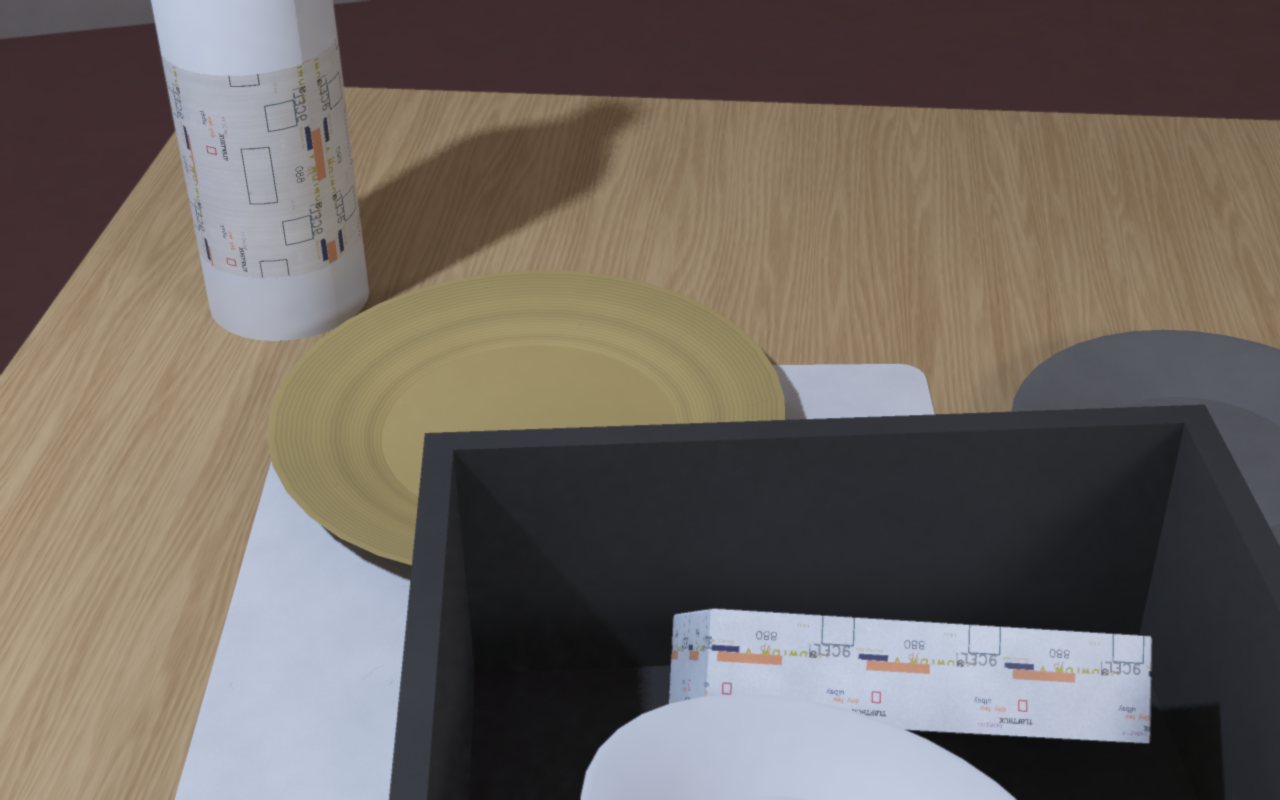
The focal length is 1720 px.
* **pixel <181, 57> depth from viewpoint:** 0.836 meters
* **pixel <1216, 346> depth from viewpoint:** 0.878 meters
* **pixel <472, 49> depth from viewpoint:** 3.330 meters
